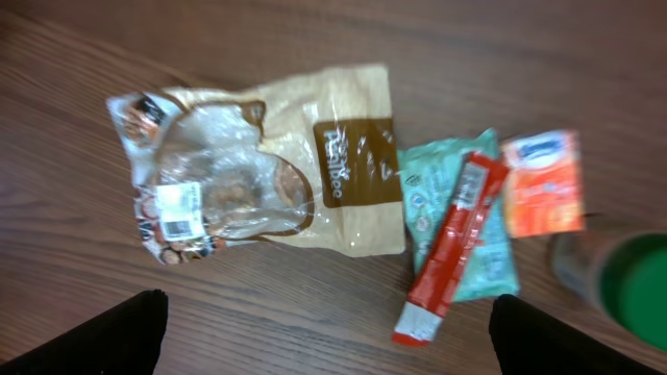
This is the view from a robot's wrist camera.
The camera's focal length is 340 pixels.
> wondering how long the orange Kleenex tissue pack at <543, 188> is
Somewhere around 7.4 cm.
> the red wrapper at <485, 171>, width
That'd be about 2.6 cm.
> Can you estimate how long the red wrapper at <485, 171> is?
I'd say 15.3 cm.
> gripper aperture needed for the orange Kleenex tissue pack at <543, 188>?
5.2 cm wide.
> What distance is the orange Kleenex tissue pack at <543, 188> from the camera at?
Roughly 24.8 cm from the viewpoint.
